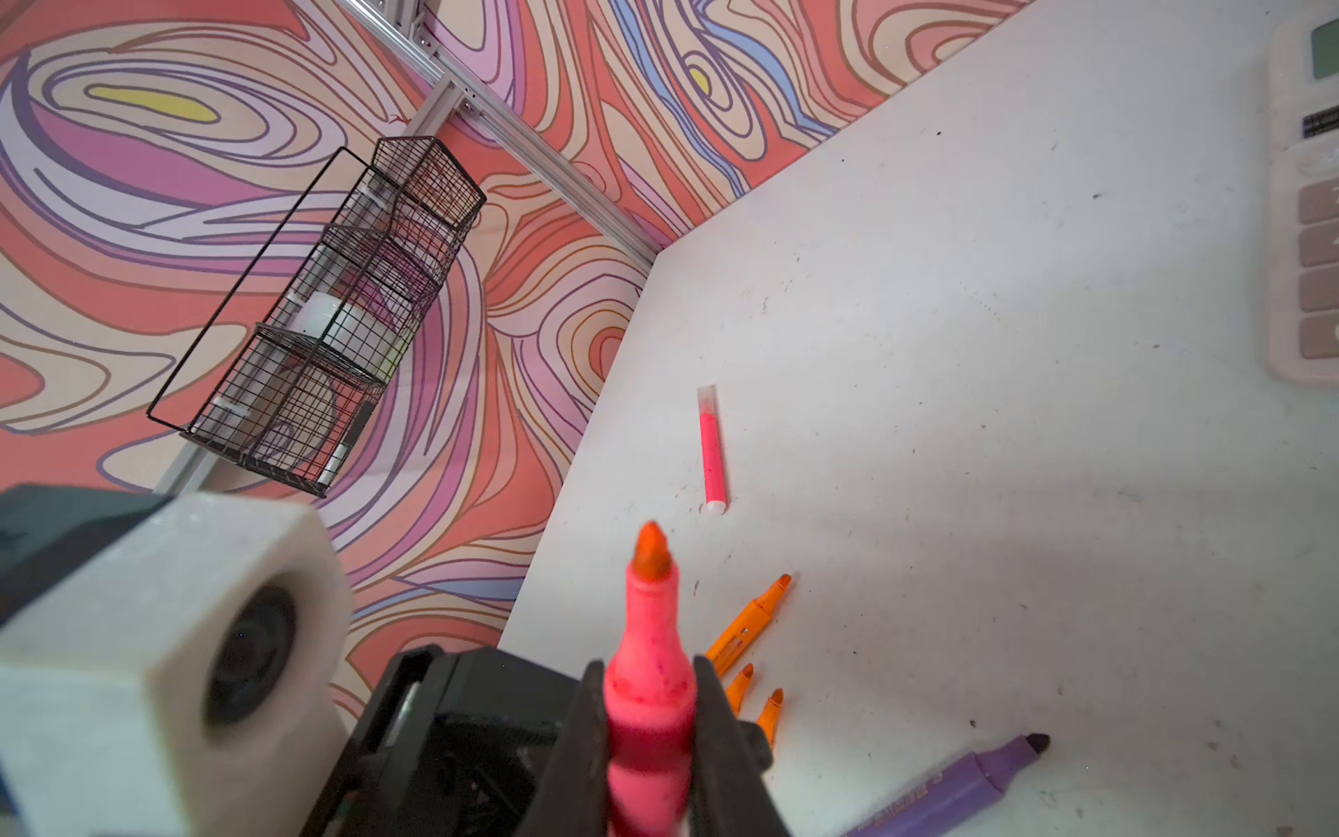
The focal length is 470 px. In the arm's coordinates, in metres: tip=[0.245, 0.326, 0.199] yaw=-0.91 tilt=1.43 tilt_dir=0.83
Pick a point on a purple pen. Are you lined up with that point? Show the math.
Purple pen: at (959, 792)
Where the gripper would land if lowered vertically: (1023, 831)
Gap right in the image ≈ -0.011 m
Gap up in the image ≈ 0.011 m
Image right, in the arm's axes = (cos(yaw), sin(yaw)) = (cos(-0.91), sin(-0.91)) = (0.614, -0.790)
Image up, in the arm's axes = (-sin(yaw), cos(yaw)) = (0.790, 0.614)
Move = gap right × image right + gap up × image up = -0.011 × (0.614, -0.790) + 0.011 × (0.790, 0.614) = (0.002, 0.015) m
New position = tip + move = (0.245, 0.326) + (0.002, 0.015) = (0.247, 0.341) m
Length of the move = √(0.002² + 0.015²) = 0.015 m
Lined up (within 0.02 m)? 0.015 < 0.02, so yes
